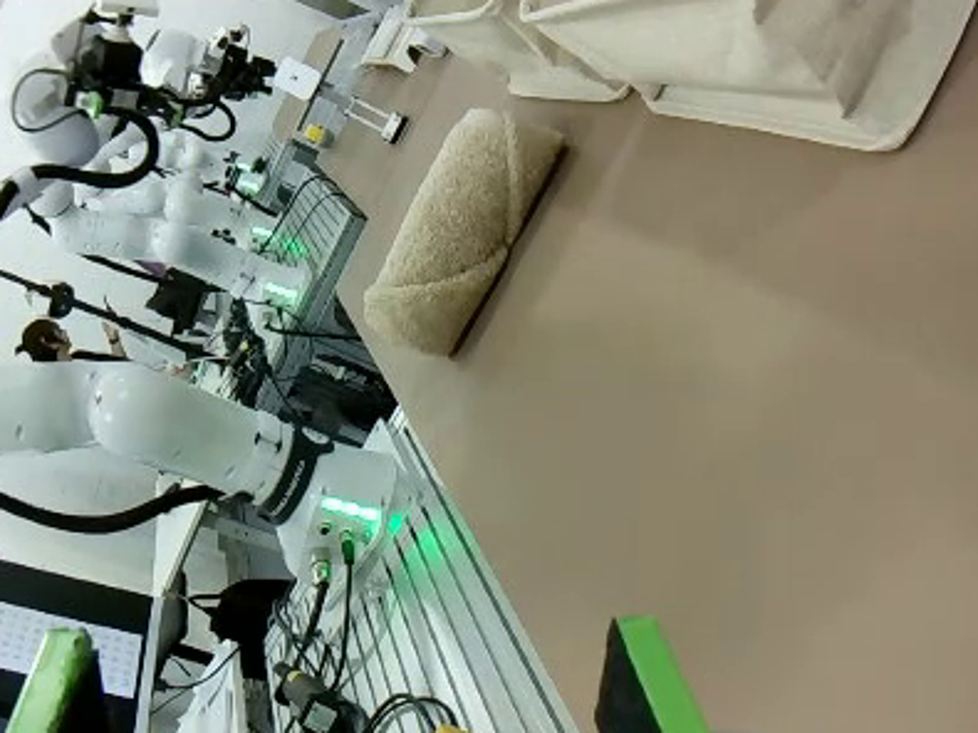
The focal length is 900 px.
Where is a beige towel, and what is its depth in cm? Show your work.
Position in the image: (486, 179)
Opposite edges: (401, 343), (516, 121)
Size in the image = √((516 - 401)² + (343 - 121)²) = 250 px
Physical size ≈ 20.4 cm
Depth = focal length × physical size / size in the image = 900 × 20.4 / 250 = 73.4 cm
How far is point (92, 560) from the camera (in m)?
4.019
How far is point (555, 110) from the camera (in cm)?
77.2
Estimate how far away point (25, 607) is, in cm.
135.1
